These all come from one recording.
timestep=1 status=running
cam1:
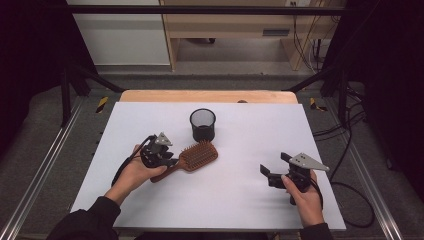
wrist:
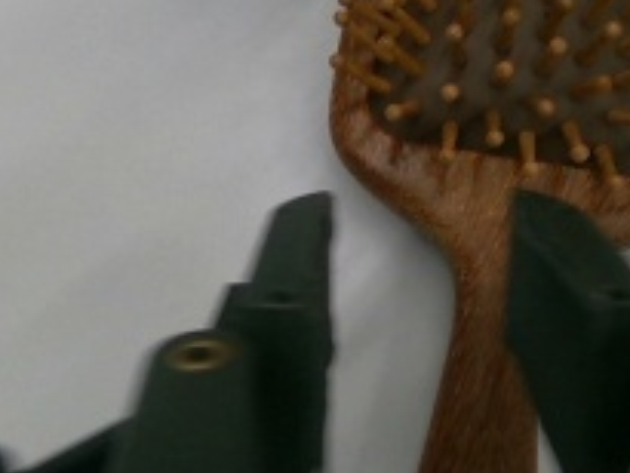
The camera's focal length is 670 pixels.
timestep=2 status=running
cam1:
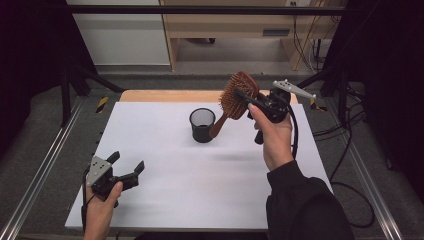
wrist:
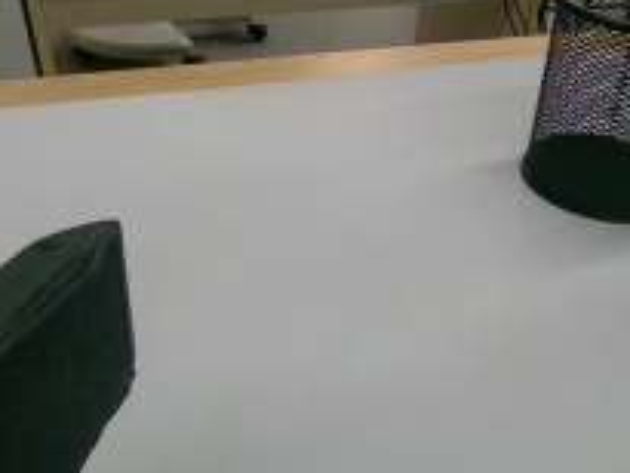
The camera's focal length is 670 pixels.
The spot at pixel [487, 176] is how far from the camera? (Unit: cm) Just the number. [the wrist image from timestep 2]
35.1

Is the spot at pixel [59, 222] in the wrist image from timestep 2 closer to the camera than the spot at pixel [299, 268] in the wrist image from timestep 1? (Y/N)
N

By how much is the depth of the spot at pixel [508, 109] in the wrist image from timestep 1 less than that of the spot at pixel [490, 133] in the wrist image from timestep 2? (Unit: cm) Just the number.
27.4

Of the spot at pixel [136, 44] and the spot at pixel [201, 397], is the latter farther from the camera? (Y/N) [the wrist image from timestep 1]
N

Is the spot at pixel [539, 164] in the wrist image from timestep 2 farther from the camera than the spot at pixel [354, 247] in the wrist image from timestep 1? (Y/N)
Y

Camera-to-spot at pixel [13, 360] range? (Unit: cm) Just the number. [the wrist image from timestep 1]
14.6

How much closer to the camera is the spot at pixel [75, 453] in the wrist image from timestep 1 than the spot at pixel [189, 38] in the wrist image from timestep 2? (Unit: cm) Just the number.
207.8

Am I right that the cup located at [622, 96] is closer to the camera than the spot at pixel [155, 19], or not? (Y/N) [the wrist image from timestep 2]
Y

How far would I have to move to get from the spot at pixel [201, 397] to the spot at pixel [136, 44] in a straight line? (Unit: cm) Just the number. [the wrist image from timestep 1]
12.2

